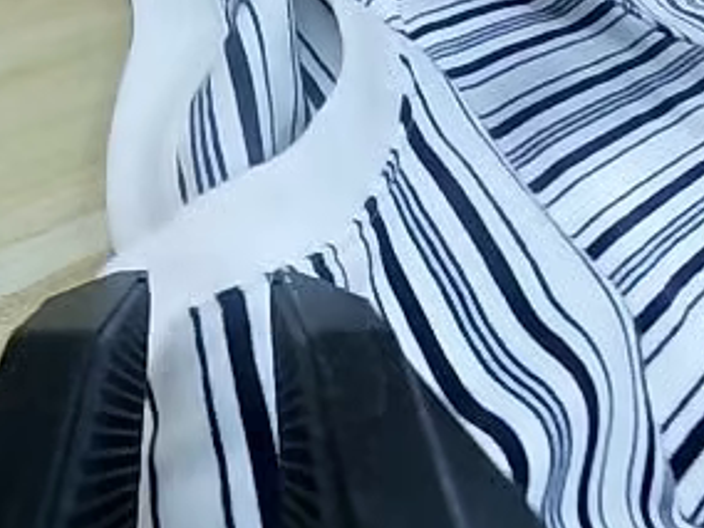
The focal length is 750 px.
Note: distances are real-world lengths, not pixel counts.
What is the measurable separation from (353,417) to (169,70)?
11.3cm

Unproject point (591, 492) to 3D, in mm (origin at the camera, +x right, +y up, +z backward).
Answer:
(37, -36, -127)

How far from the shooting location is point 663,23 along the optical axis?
243mm

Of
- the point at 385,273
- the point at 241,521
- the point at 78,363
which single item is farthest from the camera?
the point at 385,273

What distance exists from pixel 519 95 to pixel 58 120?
0.386 feet

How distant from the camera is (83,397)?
0.065 m

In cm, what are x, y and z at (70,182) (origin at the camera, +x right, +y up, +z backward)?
(-5.5, 1.6, -14.1)

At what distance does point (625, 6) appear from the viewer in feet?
0.799

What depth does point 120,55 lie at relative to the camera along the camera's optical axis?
0.552 ft

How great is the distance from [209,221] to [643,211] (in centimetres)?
10.8

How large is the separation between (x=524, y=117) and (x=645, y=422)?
0.285 ft

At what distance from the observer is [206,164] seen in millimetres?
137

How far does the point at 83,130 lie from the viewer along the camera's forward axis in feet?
0.492

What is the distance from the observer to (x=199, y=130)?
14.2cm

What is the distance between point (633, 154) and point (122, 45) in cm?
12.8

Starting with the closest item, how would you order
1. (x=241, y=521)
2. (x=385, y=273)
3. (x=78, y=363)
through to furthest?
1. (x=78, y=363)
2. (x=241, y=521)
3. (x=385, y=273)

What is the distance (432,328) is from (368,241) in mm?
20

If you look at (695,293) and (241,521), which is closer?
(241,521)

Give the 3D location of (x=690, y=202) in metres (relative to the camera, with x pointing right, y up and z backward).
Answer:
(0.079, 0.015, -0.194)

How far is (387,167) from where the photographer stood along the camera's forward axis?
0.151 meters

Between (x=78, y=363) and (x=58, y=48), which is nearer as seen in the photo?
(x=78, y=363)

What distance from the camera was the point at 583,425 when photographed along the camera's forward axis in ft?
0.432
